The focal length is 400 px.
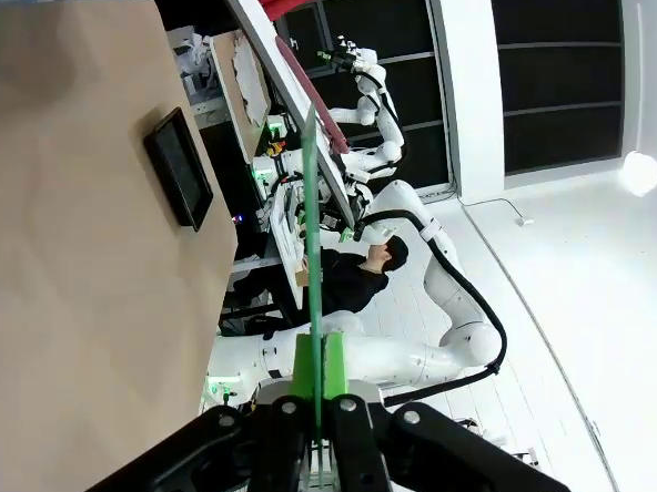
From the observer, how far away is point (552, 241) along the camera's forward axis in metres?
4.016

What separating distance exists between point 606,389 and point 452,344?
8.274ft

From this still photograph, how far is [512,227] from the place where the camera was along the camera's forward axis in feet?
14.458

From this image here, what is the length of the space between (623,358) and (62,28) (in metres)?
3.701

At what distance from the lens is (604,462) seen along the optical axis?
6.471 ft

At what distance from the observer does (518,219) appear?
4481mm

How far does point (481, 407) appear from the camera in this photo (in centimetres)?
268.9

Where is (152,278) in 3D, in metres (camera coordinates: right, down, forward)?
(-0.242, 0.045, 0.518)

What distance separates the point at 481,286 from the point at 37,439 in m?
3.929

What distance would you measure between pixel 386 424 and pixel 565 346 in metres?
3.492

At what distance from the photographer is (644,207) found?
3.971 meters

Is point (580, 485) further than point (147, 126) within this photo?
Yes

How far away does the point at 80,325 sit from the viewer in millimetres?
345

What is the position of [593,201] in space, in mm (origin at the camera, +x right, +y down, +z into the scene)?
(3410, -583, 4388)

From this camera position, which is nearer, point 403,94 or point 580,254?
point 580,254

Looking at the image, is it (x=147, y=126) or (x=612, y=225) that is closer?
(x=147, y=126)

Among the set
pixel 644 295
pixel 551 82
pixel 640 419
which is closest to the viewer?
pixel 640 419

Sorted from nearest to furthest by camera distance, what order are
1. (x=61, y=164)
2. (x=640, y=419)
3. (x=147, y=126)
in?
(x=61, y=164) < (x=147, y=126) < (x=640, y=419)

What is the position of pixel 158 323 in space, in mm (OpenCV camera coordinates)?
(-231, 105, 507)

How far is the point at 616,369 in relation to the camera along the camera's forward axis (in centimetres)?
251.6

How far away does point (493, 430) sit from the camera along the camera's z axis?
2500mm

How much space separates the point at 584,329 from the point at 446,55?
3220mm

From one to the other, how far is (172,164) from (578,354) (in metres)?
3.313
